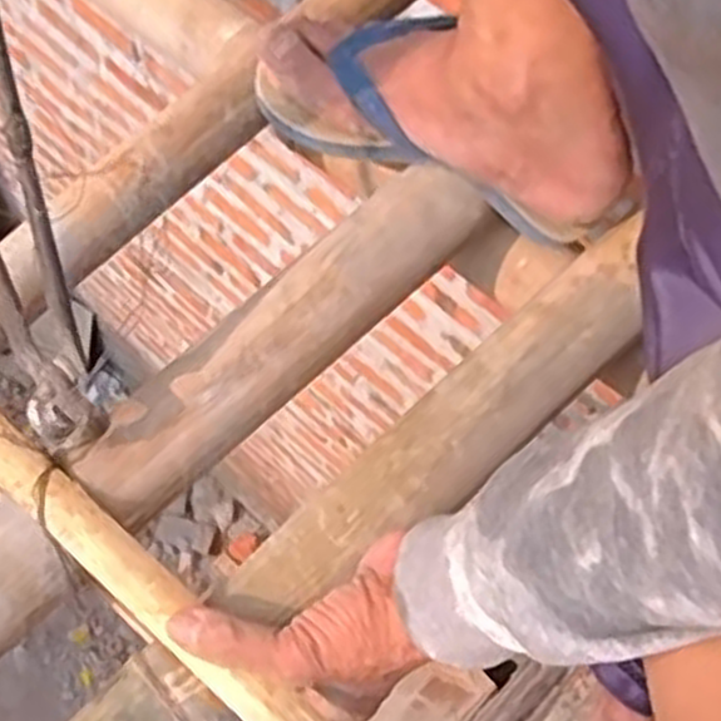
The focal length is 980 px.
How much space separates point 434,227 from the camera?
0.624m

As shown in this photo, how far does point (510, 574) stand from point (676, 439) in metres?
0.089

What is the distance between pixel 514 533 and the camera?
1.239 feet

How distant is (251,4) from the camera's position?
1.334 m

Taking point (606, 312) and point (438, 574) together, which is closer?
point (438, 574)

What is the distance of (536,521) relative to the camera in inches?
14.59

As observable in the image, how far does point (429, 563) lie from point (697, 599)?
0.140 m

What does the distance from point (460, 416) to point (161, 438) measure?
166 mm

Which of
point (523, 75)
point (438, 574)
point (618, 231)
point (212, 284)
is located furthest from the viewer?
point (212, 284)

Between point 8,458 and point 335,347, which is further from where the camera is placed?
point 335,347

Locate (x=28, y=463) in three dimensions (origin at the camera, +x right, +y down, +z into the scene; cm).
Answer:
(-17.5, 5.4, 50.3)

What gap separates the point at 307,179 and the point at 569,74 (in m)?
1.022

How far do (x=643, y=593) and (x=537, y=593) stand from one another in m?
0.053

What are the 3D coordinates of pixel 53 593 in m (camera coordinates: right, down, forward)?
(-0.163, 0.123, 0.500)

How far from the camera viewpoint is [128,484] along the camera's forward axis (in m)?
0.521

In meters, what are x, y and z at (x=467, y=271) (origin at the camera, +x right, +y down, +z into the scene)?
(0.073, -0.061, 0.713)

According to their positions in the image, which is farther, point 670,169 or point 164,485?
point 164,485

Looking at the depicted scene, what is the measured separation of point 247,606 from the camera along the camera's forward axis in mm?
488

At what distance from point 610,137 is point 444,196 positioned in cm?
10.4

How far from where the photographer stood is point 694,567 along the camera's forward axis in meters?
0.317

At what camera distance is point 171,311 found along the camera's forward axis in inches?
96.36

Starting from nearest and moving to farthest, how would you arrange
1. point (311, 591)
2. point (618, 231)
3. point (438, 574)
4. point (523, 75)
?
point (438, 574) < point (311, 591) < point (523, 75) < point (618, 231)

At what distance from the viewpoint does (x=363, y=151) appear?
66.0 cm
